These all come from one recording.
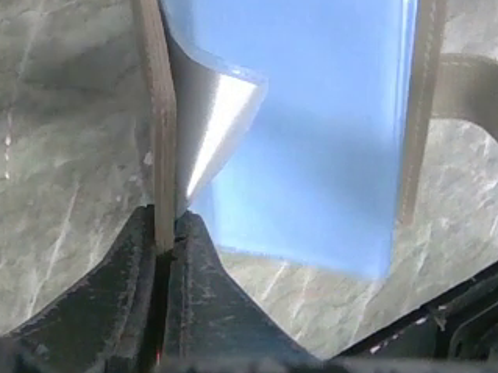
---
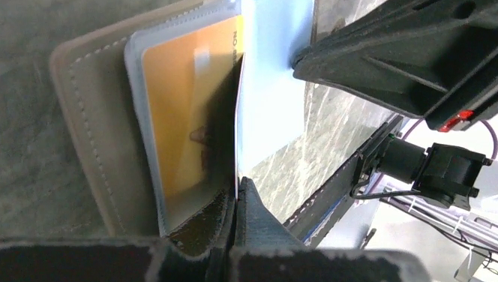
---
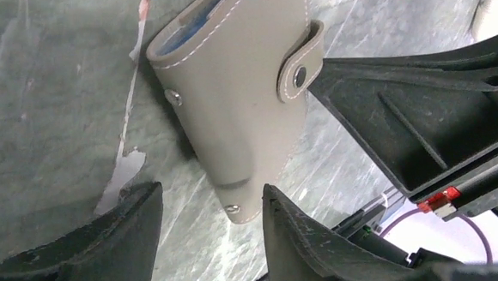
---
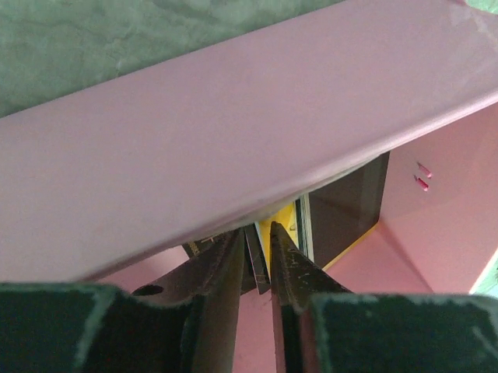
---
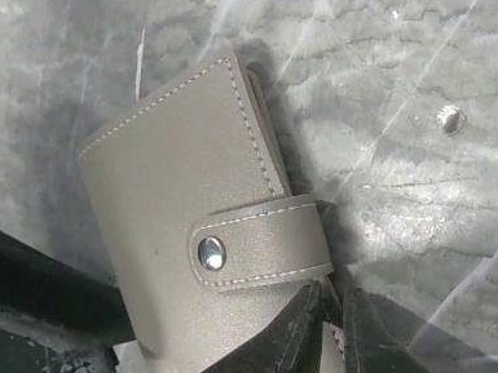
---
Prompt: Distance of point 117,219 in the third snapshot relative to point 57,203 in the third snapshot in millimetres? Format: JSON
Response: {"answer_mm": 30}

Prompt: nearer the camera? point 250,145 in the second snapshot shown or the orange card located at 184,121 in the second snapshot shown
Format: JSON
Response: {"answer": "orange card located at 184,121 in the second snapshot shown"}

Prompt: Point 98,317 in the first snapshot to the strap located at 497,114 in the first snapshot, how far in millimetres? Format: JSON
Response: {"answer_mm": 132}

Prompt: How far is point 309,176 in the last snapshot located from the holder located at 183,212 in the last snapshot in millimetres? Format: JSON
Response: {"answer_mm": 40}

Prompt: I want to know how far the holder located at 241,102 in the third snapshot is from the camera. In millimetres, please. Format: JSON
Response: {"answer_mm": 138}

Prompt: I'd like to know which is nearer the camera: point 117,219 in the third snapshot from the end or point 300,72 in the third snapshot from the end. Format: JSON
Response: {"answer": "point 117,219 in the third snapshot from the end"}

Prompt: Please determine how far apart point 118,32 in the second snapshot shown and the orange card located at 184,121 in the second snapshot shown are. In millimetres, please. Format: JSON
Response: {"answer_mm": 37}

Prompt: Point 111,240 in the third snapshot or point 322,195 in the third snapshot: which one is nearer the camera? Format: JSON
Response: {"answer": "point 111,240 in the third snapshot"}

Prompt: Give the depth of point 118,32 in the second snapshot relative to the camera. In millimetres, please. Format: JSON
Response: {"answer_mm": 99}

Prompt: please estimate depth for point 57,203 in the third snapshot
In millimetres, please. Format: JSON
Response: {"answer_mm": 115}

